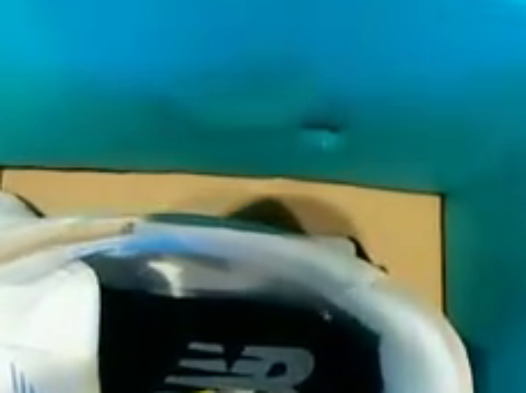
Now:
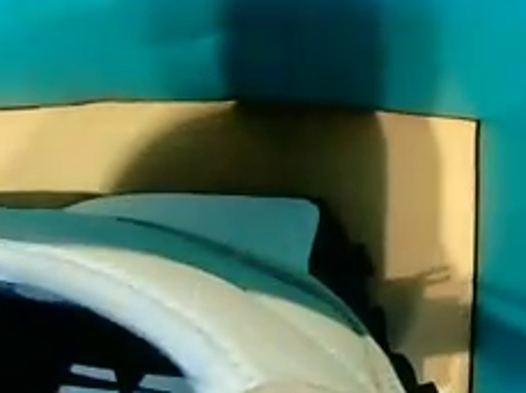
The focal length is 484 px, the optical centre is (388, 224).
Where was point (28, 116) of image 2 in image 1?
[104, 176]
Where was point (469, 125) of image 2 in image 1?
[436, 197]
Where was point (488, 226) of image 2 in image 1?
[446, 266]
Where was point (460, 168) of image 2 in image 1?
[425, 227]
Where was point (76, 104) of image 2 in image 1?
[153, 171]
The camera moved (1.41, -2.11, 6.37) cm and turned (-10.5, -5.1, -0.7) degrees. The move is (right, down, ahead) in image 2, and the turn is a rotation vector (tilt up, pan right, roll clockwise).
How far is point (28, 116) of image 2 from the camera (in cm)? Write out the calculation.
Match in image 1: (104, 176)
Lens distortion: too large to triangulate
Depth ≈ 12.0 cm
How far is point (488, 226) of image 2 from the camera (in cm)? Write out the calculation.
Match in image 1: (446, 266)
Lens distortion: small
Corrected for the turn = (446, 266) rotated by (10.5, 5.1, 0.7) degrees = (490, 178)
Shift in y = 178 - 226 = -48 px
Pixels from centre = 178 - 224 = -46 px
Depth = (focal length * move down - pixels from centre * move ahead) / shift = (484 * (-2.11) - (-46) * 6.37) / (-48) = (-1021.24 - (-293.02)) / (-48) = -728.22 / (-48) = 15.2 cm
